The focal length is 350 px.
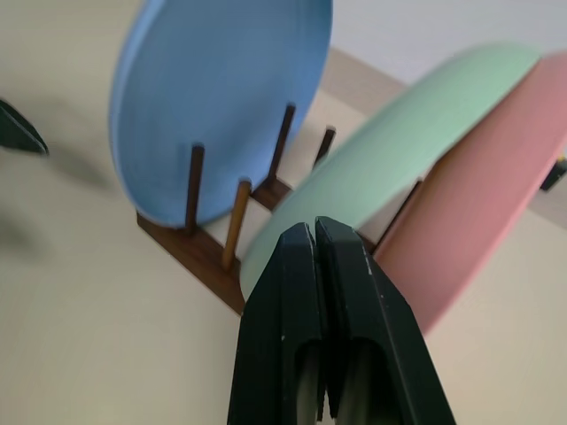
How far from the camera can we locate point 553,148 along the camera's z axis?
103mm

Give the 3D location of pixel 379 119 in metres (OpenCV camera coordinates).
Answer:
(0.037, -0.034, 0.128)

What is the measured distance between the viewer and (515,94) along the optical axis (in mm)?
117

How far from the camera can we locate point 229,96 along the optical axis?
240mm

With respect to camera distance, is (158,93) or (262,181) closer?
(158,93)

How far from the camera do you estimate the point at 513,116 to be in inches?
4.41

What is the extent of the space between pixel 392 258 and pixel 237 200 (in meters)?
0.11

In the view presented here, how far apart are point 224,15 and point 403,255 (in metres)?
0.17

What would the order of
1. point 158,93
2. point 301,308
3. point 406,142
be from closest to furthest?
point 301,308, point 406,142, point 158,93

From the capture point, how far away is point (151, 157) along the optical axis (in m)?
0.21

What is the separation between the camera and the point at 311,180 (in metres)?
0.13

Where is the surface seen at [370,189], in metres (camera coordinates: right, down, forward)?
(0.029, -0.007, 0.109)

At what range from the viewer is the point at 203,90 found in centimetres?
21.8

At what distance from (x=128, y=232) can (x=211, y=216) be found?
0.07 m

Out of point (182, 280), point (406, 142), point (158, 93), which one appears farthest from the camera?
point (182, 280)

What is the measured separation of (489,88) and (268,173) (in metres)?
0.22

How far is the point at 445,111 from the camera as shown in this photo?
4.55 inches

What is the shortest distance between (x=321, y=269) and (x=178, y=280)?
205mm

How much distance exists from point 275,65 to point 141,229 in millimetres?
167

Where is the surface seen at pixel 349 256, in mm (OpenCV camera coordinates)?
(15, 9, 72)

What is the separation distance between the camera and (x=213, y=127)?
9.55 inches

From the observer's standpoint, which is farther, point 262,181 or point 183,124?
point 262,181
